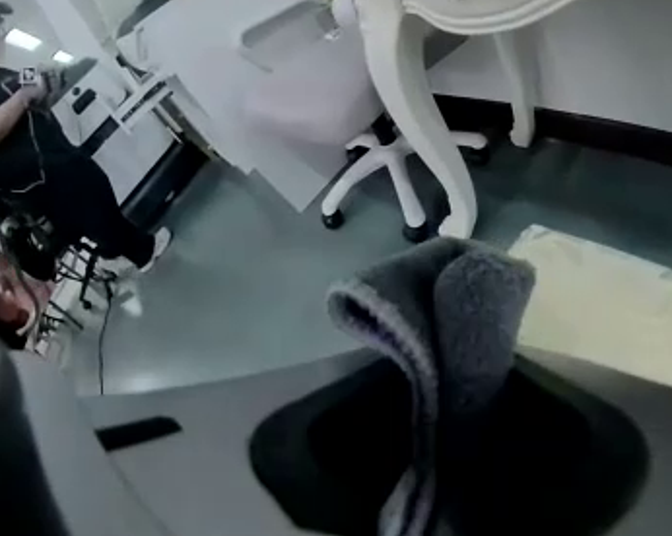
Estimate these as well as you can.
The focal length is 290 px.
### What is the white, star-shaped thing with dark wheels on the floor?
A swivel chair's base

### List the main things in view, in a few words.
Grey cloth, white swivel chair base, curved white furniture legs, pale yellow sheet, person in dark clothes, cable

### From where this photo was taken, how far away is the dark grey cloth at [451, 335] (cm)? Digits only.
7.9

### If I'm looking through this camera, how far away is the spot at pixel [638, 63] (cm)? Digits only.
27.6

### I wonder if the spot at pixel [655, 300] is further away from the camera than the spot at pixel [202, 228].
no

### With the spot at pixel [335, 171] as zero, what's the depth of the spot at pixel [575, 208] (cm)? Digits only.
-55.2

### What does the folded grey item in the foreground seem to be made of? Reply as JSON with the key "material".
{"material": "fabric"}

